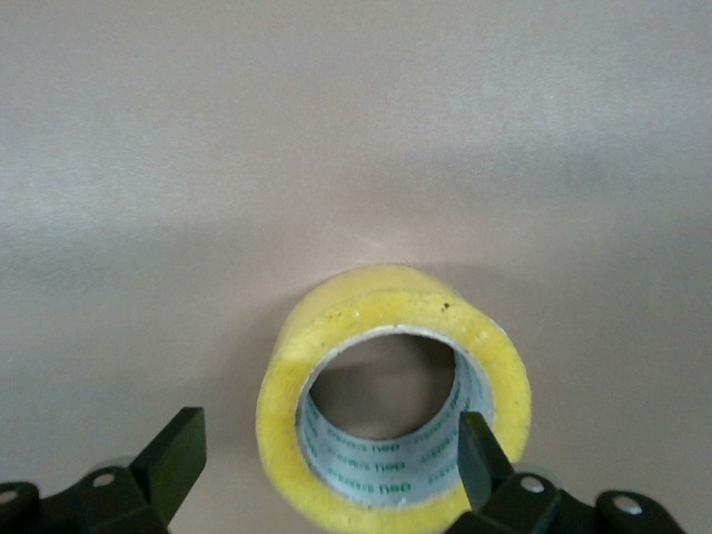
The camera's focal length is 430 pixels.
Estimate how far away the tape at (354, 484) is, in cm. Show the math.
Physical span ≈ 10.0 cm
Opposite edges: (289, 500), (478, 311)
Span in pixels = √((478 - 289)² + (500 - 311)²) = 267 px
Depth = focal length × physical span / span in pixels = 430 × 10.0 / 267 = 16.1 cm
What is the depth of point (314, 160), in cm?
19.1
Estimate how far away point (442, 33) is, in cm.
18.4
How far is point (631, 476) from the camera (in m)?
0.233
